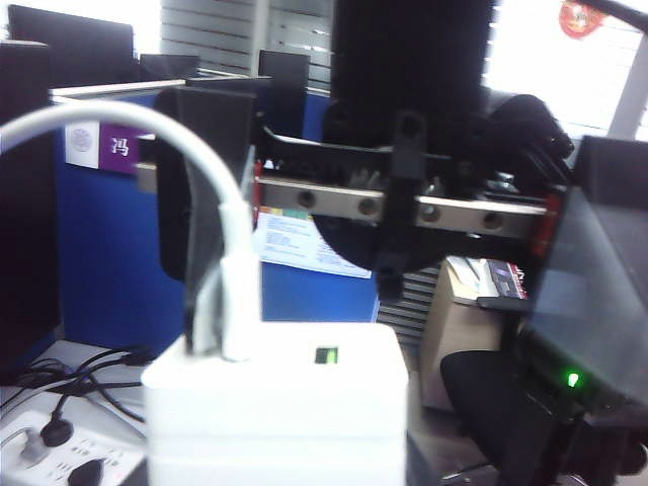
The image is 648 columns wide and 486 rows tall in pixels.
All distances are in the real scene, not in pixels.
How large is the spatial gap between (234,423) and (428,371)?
214.2cm

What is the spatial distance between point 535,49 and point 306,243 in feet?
4.580

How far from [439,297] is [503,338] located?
0.355 metres

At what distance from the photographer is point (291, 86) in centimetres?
140.9

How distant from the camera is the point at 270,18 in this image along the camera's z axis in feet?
5.540

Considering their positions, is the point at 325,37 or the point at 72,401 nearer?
the point at 72,401

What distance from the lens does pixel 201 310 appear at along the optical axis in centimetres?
9.1

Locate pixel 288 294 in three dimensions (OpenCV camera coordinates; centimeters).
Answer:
(-7.9, 8.8, 80.9)

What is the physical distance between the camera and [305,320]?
83.0cm

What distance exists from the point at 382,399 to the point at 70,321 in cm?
94.7

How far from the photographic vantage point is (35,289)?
554 millimetres

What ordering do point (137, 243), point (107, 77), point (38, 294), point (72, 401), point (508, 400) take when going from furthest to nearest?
point (508, 400) > point (107, 77) > point (137, 243) > point (72, 401) > point (38, 294)

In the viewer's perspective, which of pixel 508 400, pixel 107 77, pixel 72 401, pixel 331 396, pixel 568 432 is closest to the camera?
pixel 331 396

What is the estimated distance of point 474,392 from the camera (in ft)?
5.078

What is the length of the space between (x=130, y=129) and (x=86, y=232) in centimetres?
20.8

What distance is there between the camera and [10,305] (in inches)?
20.20

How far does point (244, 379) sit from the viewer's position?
8.1cm

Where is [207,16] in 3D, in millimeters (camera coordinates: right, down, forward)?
(-468, -847, 1720)

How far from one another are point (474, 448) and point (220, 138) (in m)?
2.140

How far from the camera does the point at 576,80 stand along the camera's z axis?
169.8cm

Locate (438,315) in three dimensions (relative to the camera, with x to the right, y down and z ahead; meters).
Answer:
(0.478, 0.321, 2.069)

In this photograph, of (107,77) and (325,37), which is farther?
(325,37)

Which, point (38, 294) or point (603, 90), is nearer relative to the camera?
point (38, 294)
